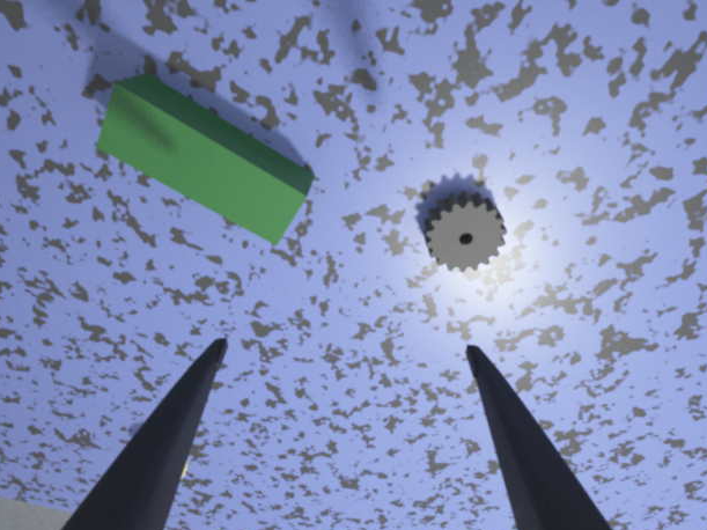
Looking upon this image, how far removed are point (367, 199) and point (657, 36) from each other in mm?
164

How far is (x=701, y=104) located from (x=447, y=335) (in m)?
0.20

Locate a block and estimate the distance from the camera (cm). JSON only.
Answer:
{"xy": [203, 156], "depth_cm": 21.5}

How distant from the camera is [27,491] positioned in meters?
0.46

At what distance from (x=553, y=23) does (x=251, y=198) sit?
6.79 inches

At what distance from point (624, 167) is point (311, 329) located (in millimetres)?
224

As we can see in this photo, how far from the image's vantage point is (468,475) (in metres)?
0.40

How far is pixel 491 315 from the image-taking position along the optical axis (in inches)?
11.87

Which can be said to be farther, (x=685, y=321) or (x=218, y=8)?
(x=685, y=321)

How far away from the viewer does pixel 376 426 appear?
1.220 ft

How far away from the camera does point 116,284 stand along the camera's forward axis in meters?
0.30

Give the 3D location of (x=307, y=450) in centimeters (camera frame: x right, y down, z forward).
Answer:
(-4.3, 17.4, 39.5)

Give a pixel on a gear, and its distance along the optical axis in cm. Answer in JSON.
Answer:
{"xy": [462, 221], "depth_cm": 24.5}

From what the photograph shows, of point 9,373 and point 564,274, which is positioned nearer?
point 564,274

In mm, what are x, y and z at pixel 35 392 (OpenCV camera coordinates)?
(-281, 113, 370)

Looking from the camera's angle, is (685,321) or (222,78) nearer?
(222,78)

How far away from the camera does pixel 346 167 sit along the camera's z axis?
24.9cm

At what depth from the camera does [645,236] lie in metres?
0.26

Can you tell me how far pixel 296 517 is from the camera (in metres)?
0.46
